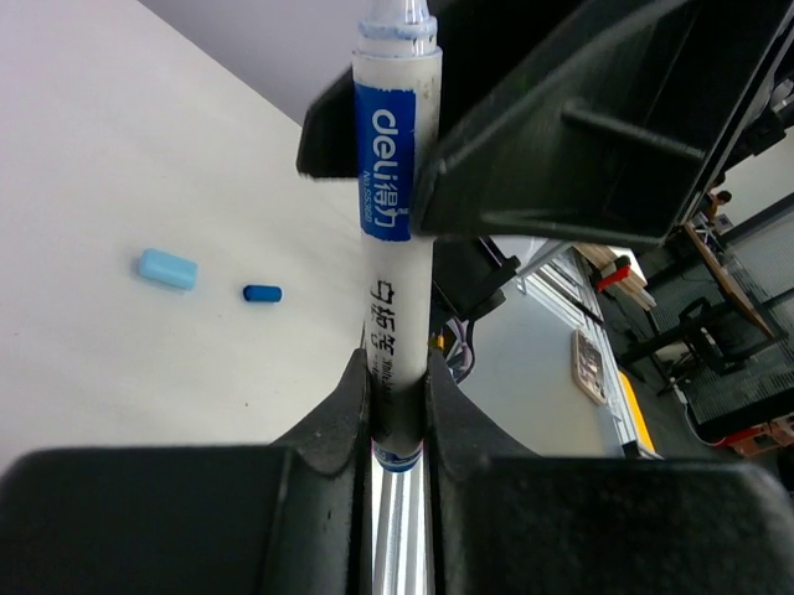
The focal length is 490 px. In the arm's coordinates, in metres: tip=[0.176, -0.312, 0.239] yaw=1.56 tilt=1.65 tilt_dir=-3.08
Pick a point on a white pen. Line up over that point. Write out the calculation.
White pen: at (398, 56)
Going straight down, the gripper lands at: (398, 359)
Gap right in the image ≈ -0.056 m
Gap up in the image ≈ -0.012 m (measured in the arm's xy plane; from this camera angle, the point appears above the landing spot)
Image right, in the arm's axes = (cos(yaw), sin(yaw)) = (cos(1.56), sin(1.56)) = (0.011, 1.000)
Image up, in the arm's axes = (-sin(yaw), cos(yaw)) = (-1.000, 0.011)
Move = gap right × image right + gap up × image up = -0.056 × (0.011, 1.000) + (-0.012) × (-1.000, 0.011) = (0.011, -0.056) m
Goal = tip + move = (0.176, -0.312) + (0.011, -0.056) = (0.187, -0.368) m
Distance to move = √(0.011² + (-0.056)²) = 0.057 m
Lined up to begin with (within 0.02 m)? 0.057 ≥ 0.02, so no
